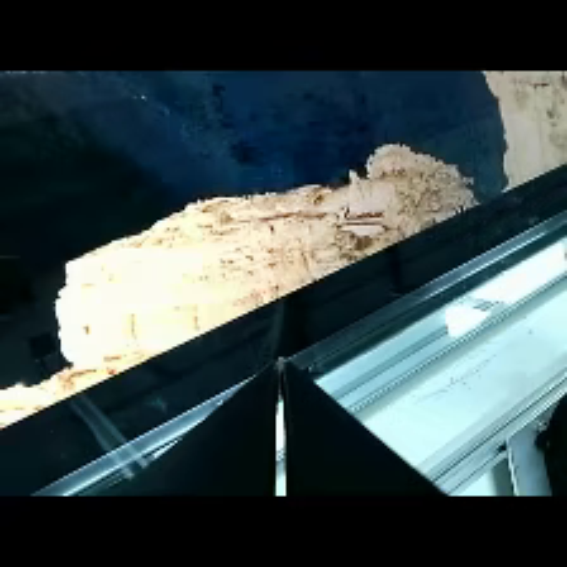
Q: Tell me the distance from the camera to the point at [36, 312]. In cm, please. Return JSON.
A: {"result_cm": 30.7}
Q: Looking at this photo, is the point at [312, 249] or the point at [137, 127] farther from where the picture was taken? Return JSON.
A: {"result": "point at [312, 249]"}
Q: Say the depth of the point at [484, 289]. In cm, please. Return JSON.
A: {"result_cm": 48.8}
